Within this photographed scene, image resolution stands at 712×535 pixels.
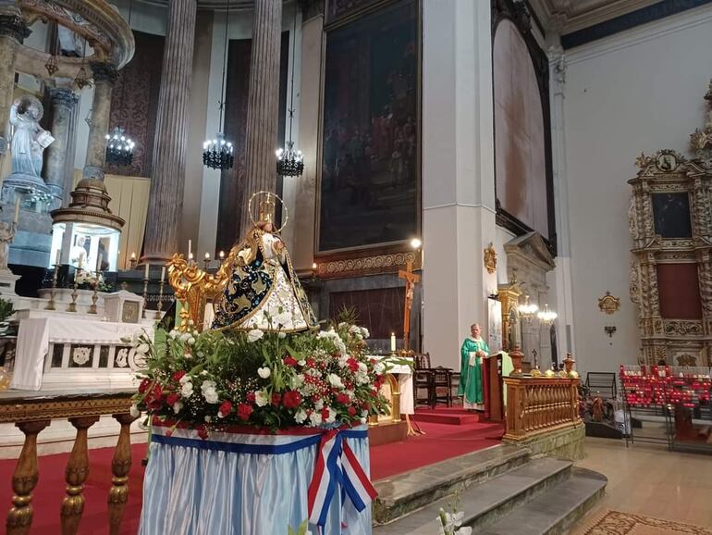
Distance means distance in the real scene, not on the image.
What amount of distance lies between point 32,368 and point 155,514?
10.9 ft

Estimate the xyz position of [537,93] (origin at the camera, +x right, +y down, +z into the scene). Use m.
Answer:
(6.11, -5.83, 17.36)

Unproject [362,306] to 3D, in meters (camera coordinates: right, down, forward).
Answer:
(0.15, 0.99, 13.01)

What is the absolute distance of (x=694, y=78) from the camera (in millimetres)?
15820

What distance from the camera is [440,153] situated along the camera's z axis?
476 inches

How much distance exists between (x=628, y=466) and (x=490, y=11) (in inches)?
443

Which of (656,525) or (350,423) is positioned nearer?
(350,423)

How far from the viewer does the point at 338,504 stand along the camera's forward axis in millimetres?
2385

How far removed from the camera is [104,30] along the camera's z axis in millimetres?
8586

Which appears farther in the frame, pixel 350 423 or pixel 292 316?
pixel 292 316

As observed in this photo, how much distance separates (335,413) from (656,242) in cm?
1559

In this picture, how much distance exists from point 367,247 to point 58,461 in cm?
954

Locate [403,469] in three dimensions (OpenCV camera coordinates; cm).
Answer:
(40, 170, 435)

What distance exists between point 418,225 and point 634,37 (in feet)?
37.1

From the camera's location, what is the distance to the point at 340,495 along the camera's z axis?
2.41 metres

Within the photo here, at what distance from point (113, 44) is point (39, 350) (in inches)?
260

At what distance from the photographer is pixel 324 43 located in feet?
50.4

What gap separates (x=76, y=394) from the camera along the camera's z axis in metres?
2.17

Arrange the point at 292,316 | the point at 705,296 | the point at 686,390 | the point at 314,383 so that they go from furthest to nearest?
the point at 705,296
the point at 686,390
the point at 292,316
the point at 314,383

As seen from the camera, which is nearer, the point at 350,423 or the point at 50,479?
the point at 350,423

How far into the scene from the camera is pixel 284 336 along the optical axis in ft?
8.13

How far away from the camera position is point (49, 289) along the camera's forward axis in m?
7.30

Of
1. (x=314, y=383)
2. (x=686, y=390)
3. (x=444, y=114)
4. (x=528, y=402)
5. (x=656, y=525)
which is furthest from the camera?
(x=444, y=114)
